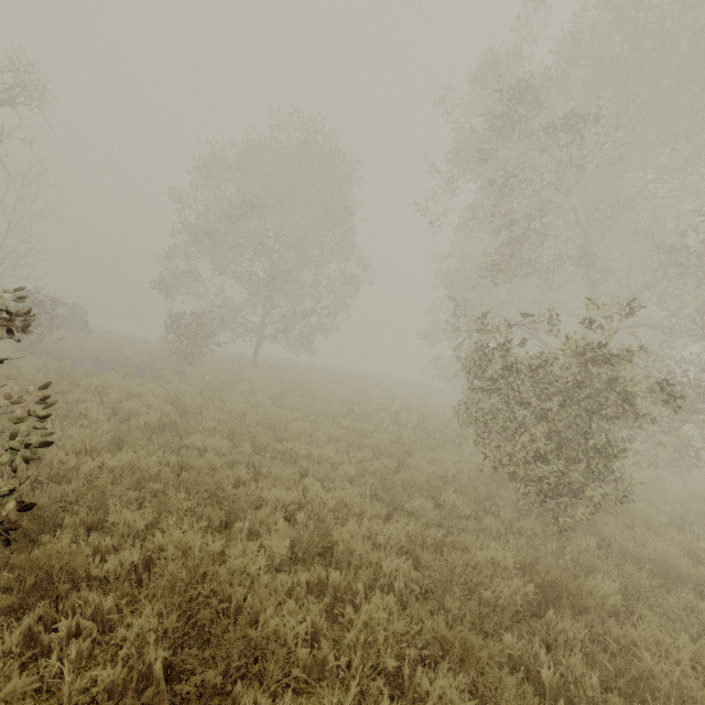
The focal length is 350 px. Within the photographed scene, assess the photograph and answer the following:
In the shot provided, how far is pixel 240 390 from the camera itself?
13234 millimetres

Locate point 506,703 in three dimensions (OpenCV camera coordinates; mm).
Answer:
(1202, 2745, 2758)

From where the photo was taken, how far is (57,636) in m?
2.79

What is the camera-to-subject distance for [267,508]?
16.1 feet

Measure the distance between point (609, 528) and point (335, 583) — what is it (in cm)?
538

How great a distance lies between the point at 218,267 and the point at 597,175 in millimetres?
17416

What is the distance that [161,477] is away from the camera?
5.66 metres

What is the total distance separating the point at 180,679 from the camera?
2.72 metres

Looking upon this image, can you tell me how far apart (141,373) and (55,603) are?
47.1 feet

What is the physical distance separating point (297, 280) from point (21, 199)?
16501mm

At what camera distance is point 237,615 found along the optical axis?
3516 millimetres

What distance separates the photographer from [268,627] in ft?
9.96

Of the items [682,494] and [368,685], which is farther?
[682,494]

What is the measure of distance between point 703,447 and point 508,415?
22.4 ft

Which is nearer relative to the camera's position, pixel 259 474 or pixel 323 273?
pixel 259 474

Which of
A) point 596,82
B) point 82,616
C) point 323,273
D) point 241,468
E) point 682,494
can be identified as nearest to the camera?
point 82,616

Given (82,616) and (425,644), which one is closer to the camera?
(82,616)

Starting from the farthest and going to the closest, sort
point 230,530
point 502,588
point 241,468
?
point 241,468 > point 230,530 > point 502,588

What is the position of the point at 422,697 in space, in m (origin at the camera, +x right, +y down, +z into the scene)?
(0.56, 2.77, 2.83)

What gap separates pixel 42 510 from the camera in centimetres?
442

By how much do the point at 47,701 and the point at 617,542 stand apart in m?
7.26

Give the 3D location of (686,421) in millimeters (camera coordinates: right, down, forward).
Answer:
(8706, 1793, 9180)
